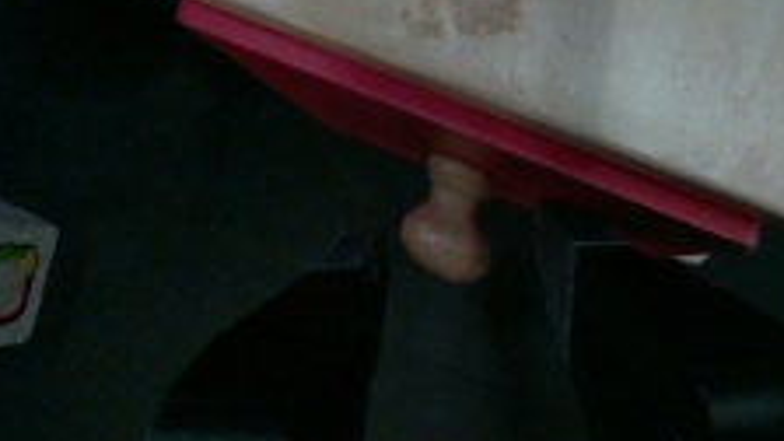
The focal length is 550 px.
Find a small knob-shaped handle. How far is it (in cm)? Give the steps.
Position in the image: (449, 239)
Edge pixels: (404, 218), (477, 218)
Size in the image = 477 - 404 = 73 px
True size ≈ 1.9 cm
Depth = focal length * true size / size in the image = 550 * 1.9 / 73 = 14.3 cm
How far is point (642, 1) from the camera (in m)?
0.088
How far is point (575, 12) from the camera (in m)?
0.090
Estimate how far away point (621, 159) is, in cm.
9.0
